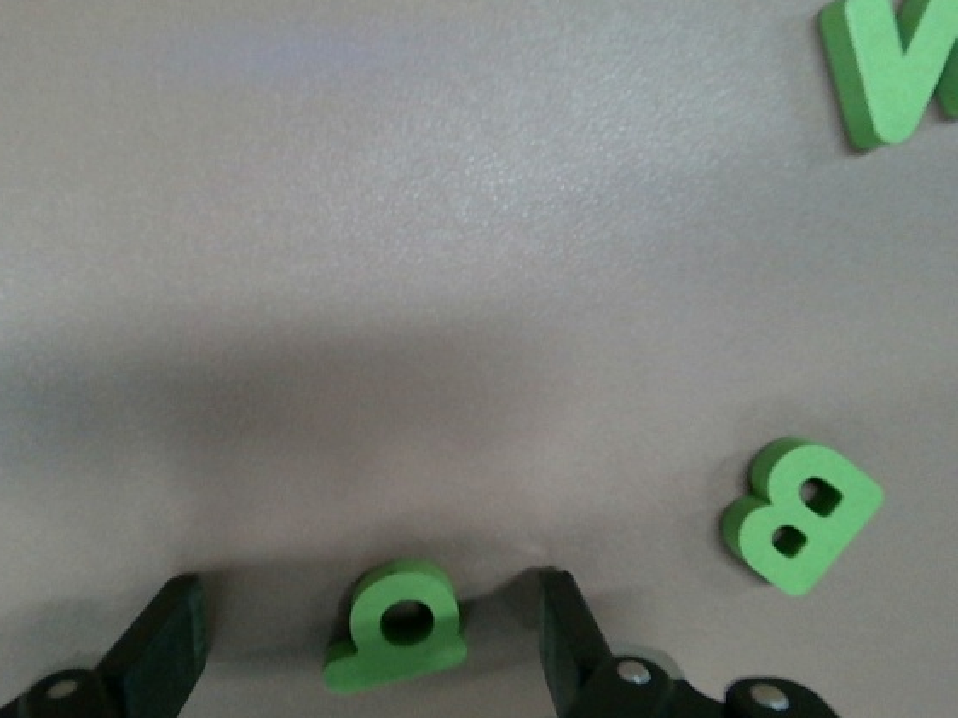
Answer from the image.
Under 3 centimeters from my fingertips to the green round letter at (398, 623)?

yes

